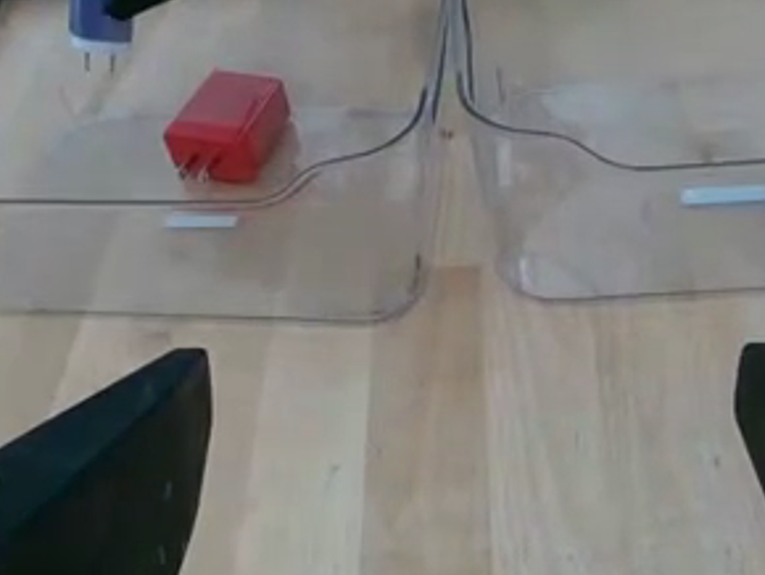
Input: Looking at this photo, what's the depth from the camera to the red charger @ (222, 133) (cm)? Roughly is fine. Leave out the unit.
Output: 44
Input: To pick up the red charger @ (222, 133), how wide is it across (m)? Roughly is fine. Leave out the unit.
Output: 0.06
